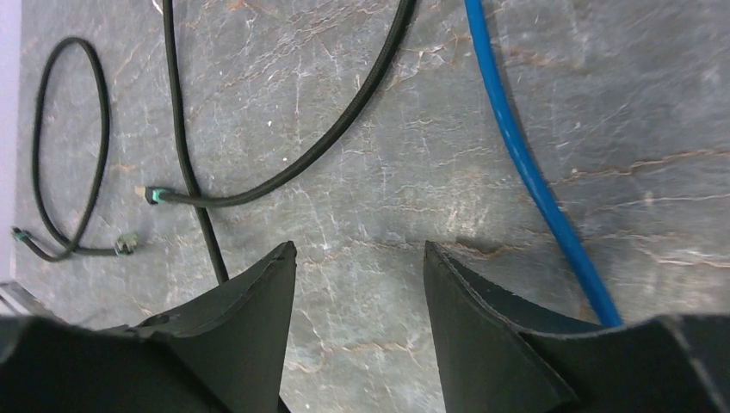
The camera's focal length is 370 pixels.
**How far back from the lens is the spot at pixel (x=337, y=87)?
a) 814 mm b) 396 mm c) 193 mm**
c)

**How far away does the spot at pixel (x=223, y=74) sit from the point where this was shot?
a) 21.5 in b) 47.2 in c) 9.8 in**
c)

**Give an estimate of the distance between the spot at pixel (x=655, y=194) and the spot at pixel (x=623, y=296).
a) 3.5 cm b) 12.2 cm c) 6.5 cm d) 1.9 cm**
a)

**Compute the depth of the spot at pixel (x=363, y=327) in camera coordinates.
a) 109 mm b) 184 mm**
b)

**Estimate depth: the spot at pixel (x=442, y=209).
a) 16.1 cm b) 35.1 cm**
a)

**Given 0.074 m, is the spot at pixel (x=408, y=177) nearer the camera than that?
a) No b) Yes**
a)

